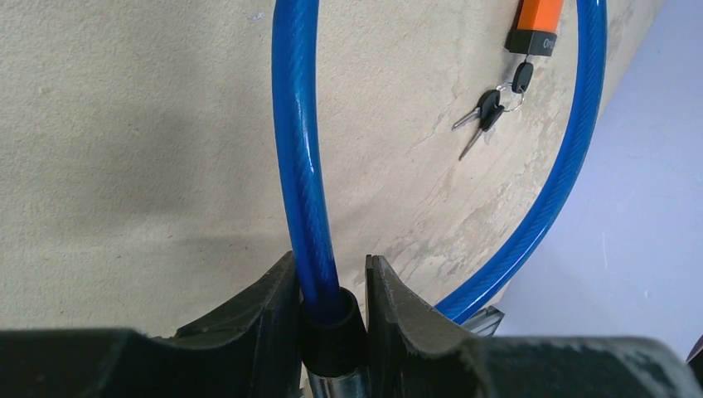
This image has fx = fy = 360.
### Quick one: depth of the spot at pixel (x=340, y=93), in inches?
7.1

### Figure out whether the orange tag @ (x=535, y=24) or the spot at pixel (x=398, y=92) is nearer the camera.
spot at pixel (x=398, y=92)

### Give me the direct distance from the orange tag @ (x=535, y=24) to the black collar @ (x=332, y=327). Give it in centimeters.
25.2

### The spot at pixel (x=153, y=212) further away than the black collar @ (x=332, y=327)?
yep

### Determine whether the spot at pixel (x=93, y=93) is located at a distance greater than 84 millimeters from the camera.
yep

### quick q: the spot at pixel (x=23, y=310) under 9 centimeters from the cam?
nope

